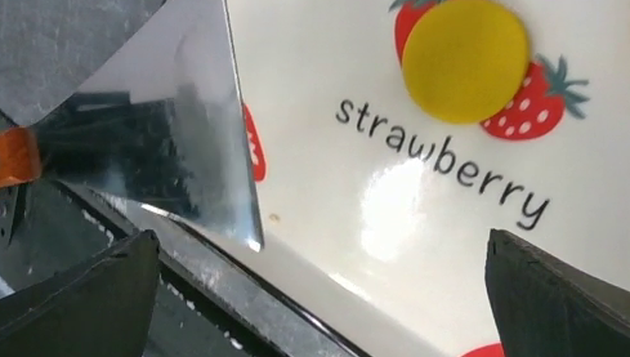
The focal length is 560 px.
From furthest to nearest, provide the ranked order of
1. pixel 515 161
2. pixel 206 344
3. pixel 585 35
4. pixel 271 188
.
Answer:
pixel 206 344 → pixel 271 188 → pixel 515 161 → pixel 585 35

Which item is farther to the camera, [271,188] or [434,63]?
[271,188]

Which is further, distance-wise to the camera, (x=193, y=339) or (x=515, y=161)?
(x=193, y=339)

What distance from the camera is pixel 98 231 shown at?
0.40 meters

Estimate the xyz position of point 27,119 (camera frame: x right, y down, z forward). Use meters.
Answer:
(-0.224, -0.046, 0.436)

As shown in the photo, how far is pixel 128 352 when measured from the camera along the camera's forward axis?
4.97 inches

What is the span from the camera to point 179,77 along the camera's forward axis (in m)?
0.17

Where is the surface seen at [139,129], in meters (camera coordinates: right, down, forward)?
(-0.060, -0.017, 0.193)

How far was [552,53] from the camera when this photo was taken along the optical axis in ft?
0.71

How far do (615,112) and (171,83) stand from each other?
0.16 meters

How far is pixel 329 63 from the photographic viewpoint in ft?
0.90

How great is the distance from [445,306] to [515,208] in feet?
0.19

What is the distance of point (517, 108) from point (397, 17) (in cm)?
6.8

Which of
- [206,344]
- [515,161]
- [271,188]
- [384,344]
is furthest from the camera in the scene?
[206,344]

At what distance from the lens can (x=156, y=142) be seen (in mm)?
188

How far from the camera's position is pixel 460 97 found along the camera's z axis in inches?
9.36

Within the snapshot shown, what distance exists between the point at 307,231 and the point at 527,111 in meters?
0.13

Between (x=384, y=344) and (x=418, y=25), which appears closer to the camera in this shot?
(x=418, y=25)

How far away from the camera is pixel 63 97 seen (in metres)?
0.41

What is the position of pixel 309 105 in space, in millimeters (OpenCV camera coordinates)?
(-2, -37, 284)

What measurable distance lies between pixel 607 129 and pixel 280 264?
6.93 inches

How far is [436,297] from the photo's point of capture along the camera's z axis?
25.8 centimetres

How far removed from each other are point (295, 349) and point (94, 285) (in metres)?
0.22
